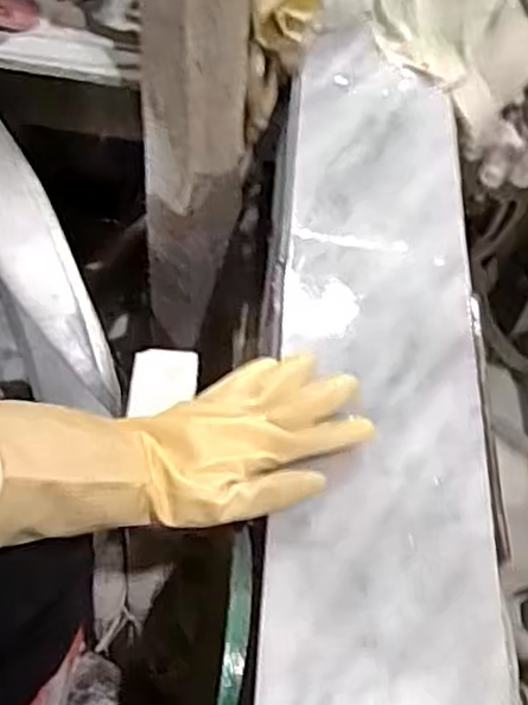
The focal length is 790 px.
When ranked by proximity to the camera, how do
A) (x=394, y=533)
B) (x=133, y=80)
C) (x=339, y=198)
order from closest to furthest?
(x=394, y=533), (x=339, y=198), (x=133, y=80)

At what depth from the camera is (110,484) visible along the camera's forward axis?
445mm

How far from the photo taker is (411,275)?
680mm

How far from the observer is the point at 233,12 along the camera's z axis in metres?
0.783

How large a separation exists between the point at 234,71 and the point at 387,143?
167mm

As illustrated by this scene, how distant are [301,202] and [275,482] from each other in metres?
0.302

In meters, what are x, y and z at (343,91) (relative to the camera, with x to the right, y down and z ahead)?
(0.073, -0.251, 0.818)

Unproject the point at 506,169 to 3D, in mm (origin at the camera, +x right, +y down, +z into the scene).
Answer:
(265, -200, 952)

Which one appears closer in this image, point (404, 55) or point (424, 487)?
point (424, 487)

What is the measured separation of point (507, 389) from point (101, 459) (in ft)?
4.325

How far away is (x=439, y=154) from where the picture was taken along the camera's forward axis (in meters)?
0.779

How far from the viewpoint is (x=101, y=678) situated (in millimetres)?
786

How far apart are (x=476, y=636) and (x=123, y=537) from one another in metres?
0.325

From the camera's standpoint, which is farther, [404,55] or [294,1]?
[404,55]

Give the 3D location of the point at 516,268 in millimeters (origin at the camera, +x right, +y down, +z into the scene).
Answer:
(494, -158, 1680)

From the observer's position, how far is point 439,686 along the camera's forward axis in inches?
18.56

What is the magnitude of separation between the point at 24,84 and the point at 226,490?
628 millimetres

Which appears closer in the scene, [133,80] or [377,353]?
[377,353]

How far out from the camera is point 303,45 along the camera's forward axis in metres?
0.818

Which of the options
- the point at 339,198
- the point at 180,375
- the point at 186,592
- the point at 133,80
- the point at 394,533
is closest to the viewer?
the point at 394,533

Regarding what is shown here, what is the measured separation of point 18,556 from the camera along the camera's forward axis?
513mm

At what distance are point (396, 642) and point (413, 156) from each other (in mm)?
461

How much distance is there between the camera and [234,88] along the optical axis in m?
0.818
